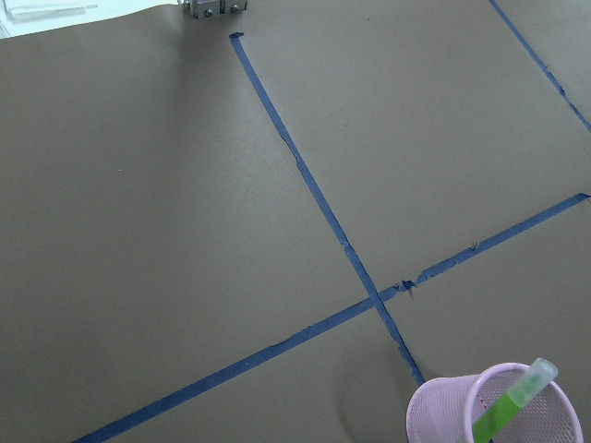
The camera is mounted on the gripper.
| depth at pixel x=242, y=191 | 424 millimeters |
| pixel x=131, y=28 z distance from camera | 474 millimeters |
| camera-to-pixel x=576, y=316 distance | 446 millimeters |
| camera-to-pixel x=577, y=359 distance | 427 millimeters |
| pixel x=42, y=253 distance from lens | 364 millimeters |
